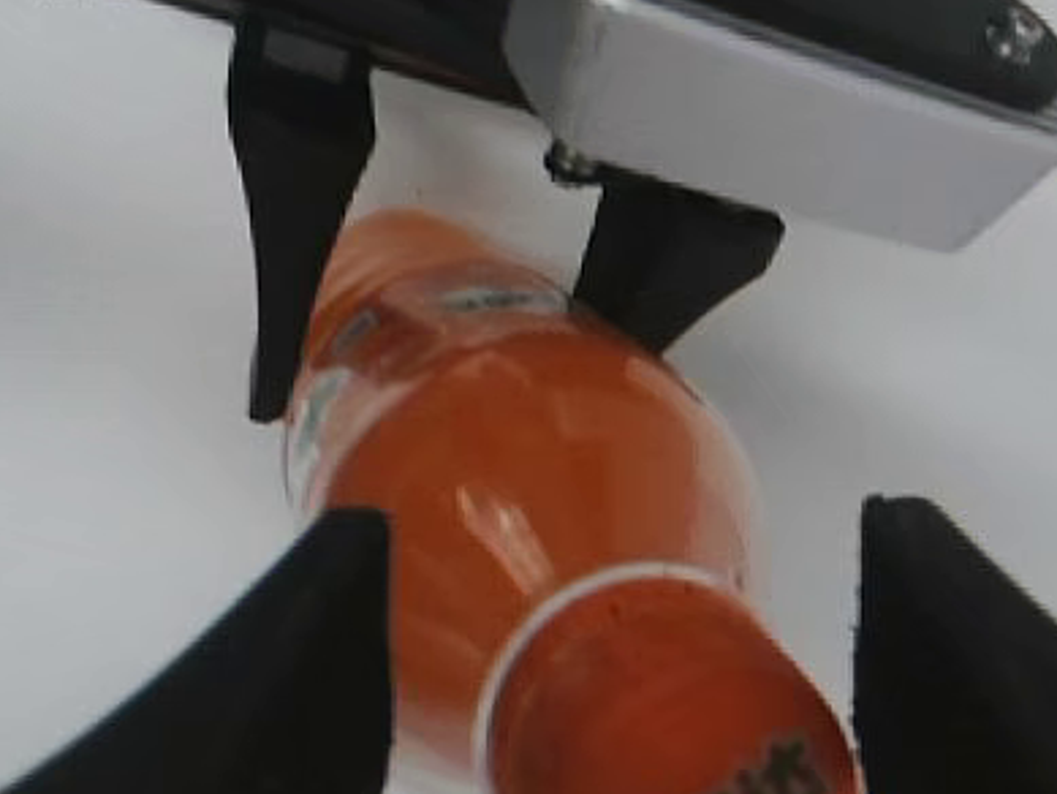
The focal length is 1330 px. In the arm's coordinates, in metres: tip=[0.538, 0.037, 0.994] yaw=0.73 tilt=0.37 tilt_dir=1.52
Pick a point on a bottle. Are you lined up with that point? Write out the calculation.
Bottle: at (531, 436)
Going straight down, the gripper lands at: (635, 607)
Error right in the image ≈ -0.003 m
Error up in the image ≈ 0.010 m
Image right, in the arm's axes = (cos(yaw), sin(yaw)) = (cos(0.73), sin(0.73)) = (0.745, 0.667)
Image up, in the arm's axes = (-sin(yaw), cos(yaw)) = (-0.667, 0.745)
Move = error right × image right + error up × image up = -0.003 × (0.745, 0.667) + 0.010 × (-0.667, 0.745) = (-0.009, 0.005) m
New position = tip + move = (0.538, 0.037) + (-0.009, 0.005) = (0.529, 0.042) m
Distance to move = √((-0.009)² + 0.005²) = 0.010 m
Lined up (within 0.02 m)? 0.010 < 0.02, so yes
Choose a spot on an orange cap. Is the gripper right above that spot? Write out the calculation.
Orange cap: at (680, 773)
Going straight down, the gripper lands at: (635, 607)
Error right in the image ≈ 0.000 m
Error up in the image ≈ -0.008 m
Image right, in the arm's axes = (cos(yaw), sin(yaw)) = (cos(0.73), sin(0.73)) = (0.745, 0.667)
Image up, in the arm's axes = (-sin(yaw), cos(yaw)) = (-0.667, 0.745)
Move = error right × image right + error up × image up = 0.000 × (0.745, 0.667) + (-0.008) × (-0.667, 0.745) = (0.005, -0.006) m
New position = tip + move = (0.538, 0.037) + (0.005, -0.006) = (0.543, 0.031) m
Distance to move = √(0.005² + (-0.006)²) = 0.008 m
Lined up (within 0.02 m)? 0.008 < 0.02, so yes
